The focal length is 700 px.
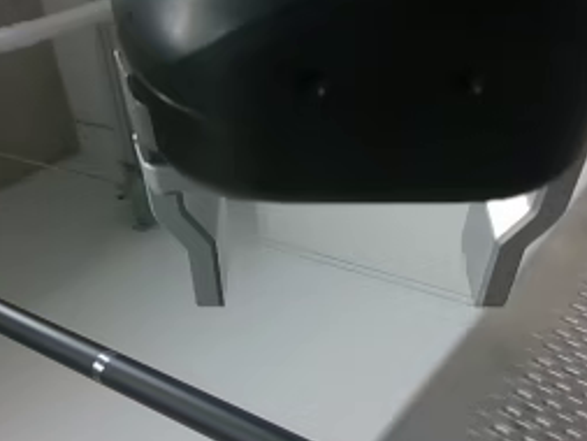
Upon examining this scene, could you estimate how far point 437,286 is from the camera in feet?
5.627

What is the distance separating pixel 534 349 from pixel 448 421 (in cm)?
10.3

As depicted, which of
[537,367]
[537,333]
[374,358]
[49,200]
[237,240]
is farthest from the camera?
[49,200]

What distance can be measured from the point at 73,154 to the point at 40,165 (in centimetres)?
15.3

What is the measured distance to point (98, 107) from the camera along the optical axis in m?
2.633

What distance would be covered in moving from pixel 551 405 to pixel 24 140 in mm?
2507

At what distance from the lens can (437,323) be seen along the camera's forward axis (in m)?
1.634

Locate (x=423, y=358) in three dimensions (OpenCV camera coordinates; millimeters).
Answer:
(285, 303, 1530)

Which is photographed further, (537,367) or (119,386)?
(119,386)

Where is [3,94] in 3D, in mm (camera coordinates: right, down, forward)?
(-1032, -449, 2553)

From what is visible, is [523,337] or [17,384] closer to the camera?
[523,337]

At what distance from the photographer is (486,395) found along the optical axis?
0.484 m

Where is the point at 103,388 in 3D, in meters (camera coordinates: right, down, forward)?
(-0.427, 0.378, 1.572)

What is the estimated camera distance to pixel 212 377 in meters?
1.535

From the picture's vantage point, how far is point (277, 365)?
1.547m

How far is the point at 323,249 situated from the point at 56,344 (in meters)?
1.307

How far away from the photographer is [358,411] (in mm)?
1404

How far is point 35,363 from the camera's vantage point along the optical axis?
1.689m

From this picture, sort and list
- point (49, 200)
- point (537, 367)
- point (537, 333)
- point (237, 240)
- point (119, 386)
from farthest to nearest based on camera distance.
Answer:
point (49, 200) → point (237, 240) → point (119, 386) → point (537, 333) → point (537, 367)

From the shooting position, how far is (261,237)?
2.041 m

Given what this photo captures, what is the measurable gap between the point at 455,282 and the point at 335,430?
512 millimetres

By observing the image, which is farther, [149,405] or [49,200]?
[49,200]

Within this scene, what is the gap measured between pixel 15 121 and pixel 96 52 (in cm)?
40.9
